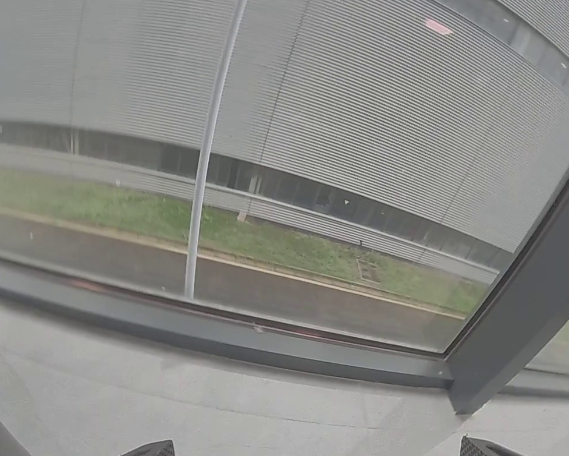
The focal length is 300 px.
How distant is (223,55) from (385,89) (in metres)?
0.252

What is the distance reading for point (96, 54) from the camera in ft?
1.430

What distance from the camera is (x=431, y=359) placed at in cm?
67.5

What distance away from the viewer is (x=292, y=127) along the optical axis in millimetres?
489

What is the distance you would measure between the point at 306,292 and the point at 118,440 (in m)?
0.460

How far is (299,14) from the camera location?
413 millimetres

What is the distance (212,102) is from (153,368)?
19.65 inches

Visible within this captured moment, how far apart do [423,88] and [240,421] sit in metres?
0.659

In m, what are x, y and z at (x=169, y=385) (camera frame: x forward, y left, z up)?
(0.512, 0.229, -0.293)

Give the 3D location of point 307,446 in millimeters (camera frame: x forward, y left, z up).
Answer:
(460, -36, -398)

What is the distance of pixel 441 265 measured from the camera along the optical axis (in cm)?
58.8

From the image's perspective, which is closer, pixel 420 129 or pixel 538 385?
pixel 420 129

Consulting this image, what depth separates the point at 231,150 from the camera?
50.9 centimetres

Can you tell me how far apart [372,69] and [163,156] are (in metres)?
0.366

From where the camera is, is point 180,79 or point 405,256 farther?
point 405,256

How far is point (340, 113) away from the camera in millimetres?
475

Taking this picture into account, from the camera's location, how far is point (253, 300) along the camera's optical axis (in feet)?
2.112

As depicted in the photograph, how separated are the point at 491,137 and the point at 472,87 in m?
0.099

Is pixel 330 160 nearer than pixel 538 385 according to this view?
Yes

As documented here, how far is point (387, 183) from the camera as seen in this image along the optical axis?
522 millimetres

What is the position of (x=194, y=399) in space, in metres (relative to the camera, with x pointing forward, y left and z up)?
(0.501, 0.178, -0.315)
